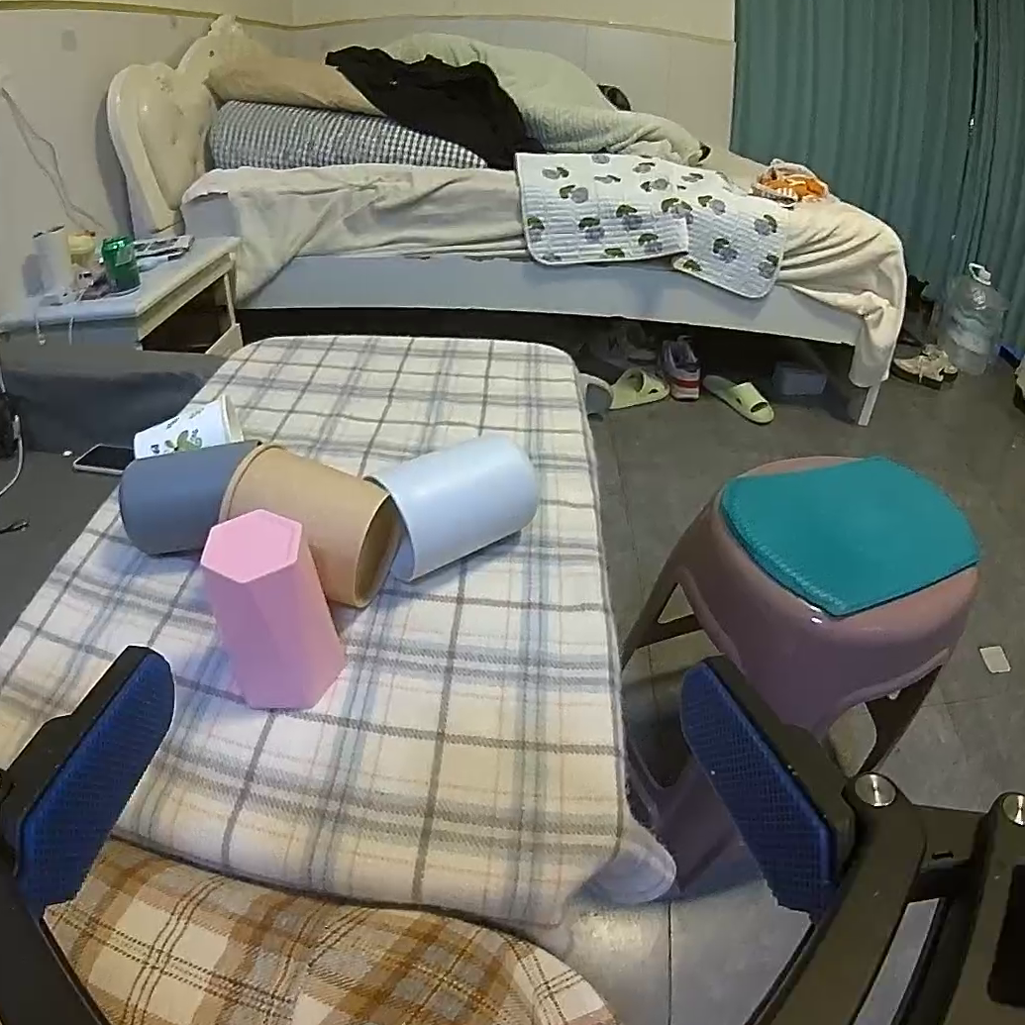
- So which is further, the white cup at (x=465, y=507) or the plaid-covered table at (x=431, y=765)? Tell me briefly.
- The farther one is the white cup.
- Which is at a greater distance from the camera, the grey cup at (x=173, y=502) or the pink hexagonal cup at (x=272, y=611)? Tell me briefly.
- It would be the grey cup.
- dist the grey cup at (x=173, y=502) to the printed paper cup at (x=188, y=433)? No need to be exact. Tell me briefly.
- It comes to 82 mm.
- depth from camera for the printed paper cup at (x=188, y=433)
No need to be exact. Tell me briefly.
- I'd say 437 mm.
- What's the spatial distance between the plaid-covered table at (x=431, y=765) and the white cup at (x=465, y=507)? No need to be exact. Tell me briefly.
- About 154 mm, straight-line.
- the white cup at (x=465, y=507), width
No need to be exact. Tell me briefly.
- Around 68 mm across.
